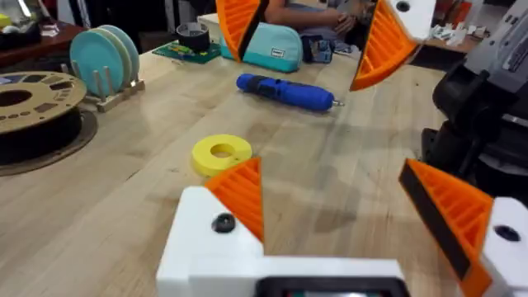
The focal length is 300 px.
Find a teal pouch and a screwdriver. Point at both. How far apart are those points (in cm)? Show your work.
Teal pouch: at (276, 45), depth ≈ 75.0 cm
Screwdriver: at (284, 91), depth ≈ 60.2 cm
Gap across the image ≈ 14.3 cm
Depth gap = 75.0 - 60.2 = 14.8 cm
Distance = √(gap across the image² + depth gap²) = √(14.3² + 14.8²) = 20.6 cm
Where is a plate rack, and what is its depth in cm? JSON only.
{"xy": [110, 102], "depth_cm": 56.1}
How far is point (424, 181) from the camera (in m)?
0.176
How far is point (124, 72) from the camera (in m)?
0.561
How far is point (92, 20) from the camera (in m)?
2.147
